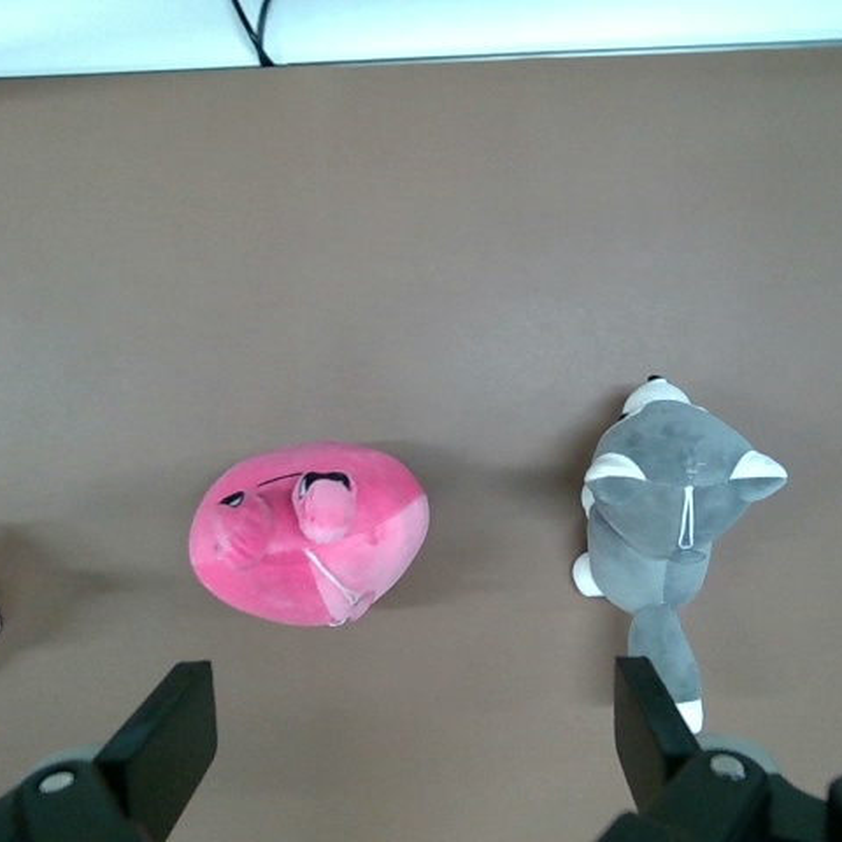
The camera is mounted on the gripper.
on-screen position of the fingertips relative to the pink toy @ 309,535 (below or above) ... below
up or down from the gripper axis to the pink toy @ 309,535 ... down
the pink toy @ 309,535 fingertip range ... 30 cm
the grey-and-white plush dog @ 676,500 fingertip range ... 34 cm
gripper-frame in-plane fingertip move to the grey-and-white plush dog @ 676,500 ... right 16 cm / down 3 cm
